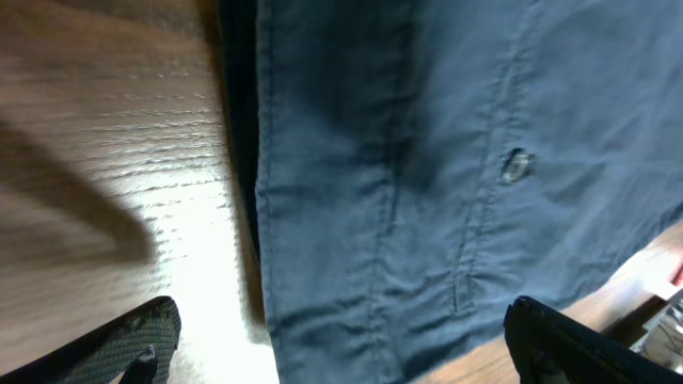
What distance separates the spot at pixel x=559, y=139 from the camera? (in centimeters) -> 16.2 centimeters
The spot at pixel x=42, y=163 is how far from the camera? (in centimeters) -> 7.9 centimeters
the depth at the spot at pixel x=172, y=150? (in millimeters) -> 93 millimeters
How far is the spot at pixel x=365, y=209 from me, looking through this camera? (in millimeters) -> 121 millimeters
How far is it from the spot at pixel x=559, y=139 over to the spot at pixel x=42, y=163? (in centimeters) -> 19.1 centimeters
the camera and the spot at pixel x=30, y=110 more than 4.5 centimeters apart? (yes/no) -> yes
